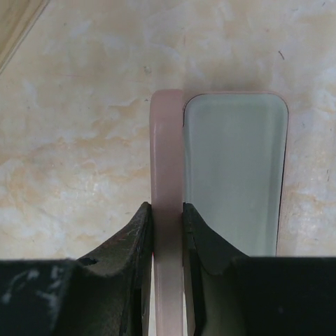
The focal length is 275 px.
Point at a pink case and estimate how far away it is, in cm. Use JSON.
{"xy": [166, 147], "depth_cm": 12.4}
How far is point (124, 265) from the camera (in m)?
0.069
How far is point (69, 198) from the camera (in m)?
0.258
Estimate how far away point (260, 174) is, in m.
0.221
